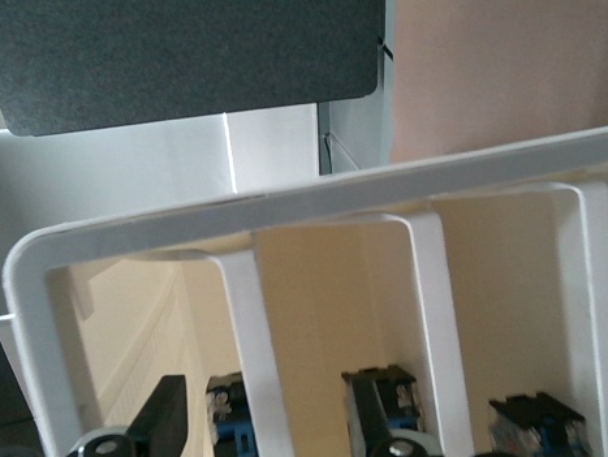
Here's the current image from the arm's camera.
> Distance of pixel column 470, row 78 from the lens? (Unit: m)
0.443 metres
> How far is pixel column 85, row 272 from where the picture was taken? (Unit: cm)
18.3 centimetres
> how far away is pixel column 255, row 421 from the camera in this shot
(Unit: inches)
6.6 inches
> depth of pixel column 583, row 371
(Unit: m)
0.210 metres
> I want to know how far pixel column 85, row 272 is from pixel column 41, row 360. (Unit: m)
0.037 metres
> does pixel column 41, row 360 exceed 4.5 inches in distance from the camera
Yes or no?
yes
